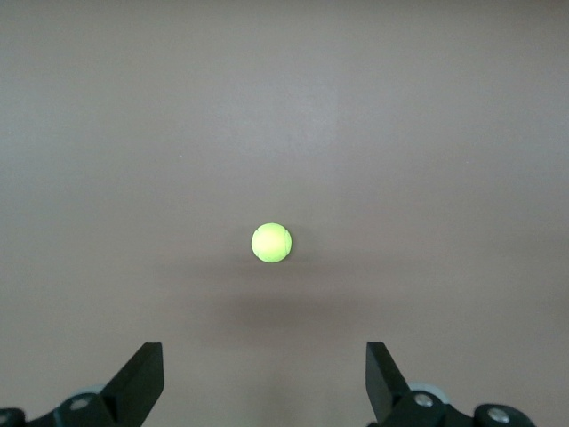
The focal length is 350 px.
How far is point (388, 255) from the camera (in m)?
0.60
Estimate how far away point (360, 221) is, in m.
0.60
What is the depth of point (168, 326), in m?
0.63
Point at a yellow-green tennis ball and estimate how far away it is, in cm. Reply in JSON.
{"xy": [271, 242], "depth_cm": 56.1}
